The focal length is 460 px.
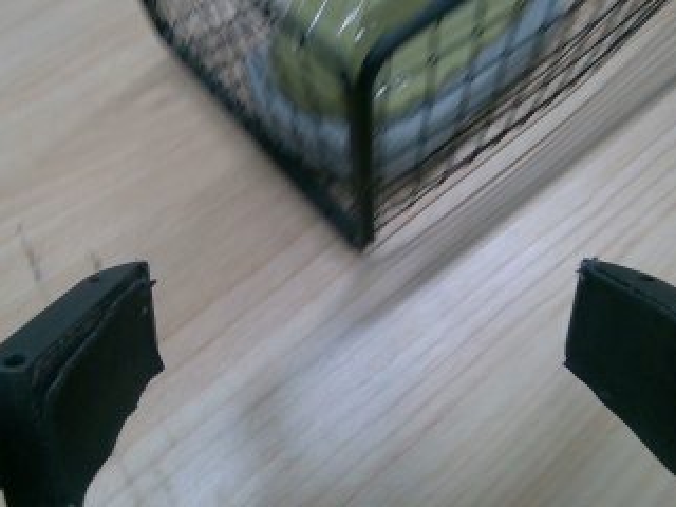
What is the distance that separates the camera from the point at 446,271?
0.15 m

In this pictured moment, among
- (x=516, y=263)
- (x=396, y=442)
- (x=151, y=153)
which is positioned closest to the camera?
(x=396, y=442)

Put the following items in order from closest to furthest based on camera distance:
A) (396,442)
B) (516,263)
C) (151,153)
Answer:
(396,442) < (516,263) < (151,153)

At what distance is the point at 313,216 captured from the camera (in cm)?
16.7

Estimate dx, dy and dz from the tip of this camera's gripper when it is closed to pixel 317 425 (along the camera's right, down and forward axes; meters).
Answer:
(-0.009, 0.043, 0.021)

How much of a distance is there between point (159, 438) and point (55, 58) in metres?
0.19

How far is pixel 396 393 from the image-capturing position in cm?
13.8

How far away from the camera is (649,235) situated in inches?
6.08

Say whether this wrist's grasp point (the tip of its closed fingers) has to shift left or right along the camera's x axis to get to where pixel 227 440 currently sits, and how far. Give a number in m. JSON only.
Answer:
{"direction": "left", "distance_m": 0.036}

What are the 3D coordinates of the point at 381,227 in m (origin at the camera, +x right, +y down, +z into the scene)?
(0.015, -0.009, 0.162)

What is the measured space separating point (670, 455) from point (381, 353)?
0.257ft

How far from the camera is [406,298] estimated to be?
0.15 metres

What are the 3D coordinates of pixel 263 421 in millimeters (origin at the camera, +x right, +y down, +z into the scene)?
(-23, 50, 136)

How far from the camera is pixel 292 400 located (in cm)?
13.9

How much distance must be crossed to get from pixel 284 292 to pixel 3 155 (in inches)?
5.65

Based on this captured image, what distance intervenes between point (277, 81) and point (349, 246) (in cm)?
6.0

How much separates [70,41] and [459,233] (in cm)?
21.2

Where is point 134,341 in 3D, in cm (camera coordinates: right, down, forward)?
(-3.7, 1.6, 8.1)

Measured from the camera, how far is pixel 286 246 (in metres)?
0.16

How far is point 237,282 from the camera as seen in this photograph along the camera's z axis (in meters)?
0.16

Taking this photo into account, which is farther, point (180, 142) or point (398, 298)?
point (180, 142)

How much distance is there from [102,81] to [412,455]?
0.671ft

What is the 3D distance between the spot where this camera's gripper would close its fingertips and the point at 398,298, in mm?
41

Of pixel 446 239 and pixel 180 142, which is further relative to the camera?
pixel 180 142

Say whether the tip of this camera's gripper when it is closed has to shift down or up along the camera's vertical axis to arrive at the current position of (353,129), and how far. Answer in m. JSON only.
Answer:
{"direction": "up", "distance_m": 0.034}

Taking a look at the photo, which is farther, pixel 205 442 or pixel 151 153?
pixel 151 153

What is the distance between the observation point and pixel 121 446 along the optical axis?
0.14 meters
